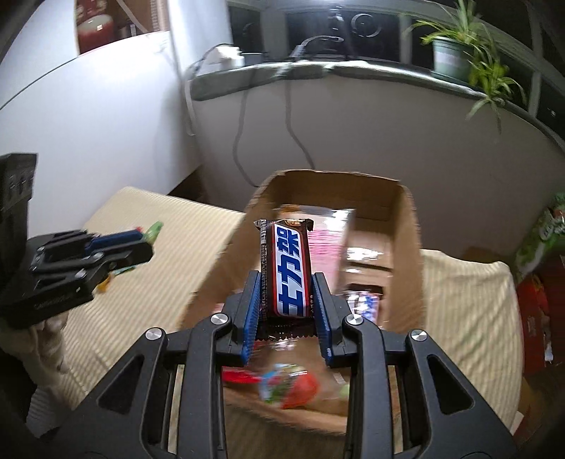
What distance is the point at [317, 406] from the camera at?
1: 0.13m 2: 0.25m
1
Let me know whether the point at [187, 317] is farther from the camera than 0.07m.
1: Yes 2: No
1
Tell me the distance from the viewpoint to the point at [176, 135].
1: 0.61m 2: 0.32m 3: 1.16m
1
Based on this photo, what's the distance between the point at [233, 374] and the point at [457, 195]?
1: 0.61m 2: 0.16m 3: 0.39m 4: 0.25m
1
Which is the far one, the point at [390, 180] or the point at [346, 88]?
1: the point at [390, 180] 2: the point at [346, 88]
2
